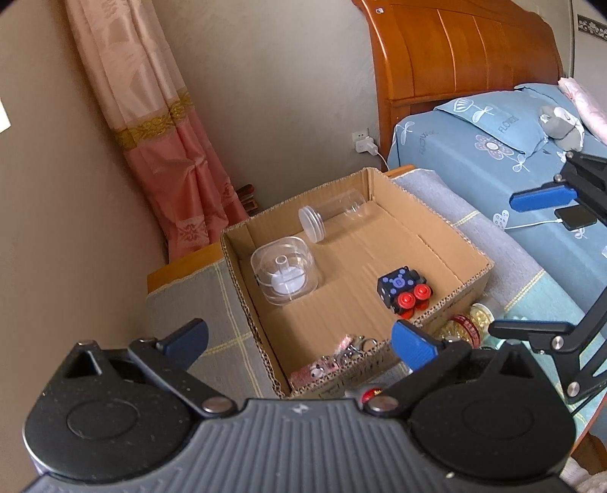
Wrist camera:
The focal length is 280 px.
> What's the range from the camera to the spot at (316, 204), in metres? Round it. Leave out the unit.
0.40
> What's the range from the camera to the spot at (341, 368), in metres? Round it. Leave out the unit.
0.22
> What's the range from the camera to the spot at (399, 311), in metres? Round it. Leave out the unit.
0.29
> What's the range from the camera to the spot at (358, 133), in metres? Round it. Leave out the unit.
1.16
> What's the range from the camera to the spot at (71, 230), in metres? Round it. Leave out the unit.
0.33
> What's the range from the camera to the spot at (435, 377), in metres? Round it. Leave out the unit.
0.07
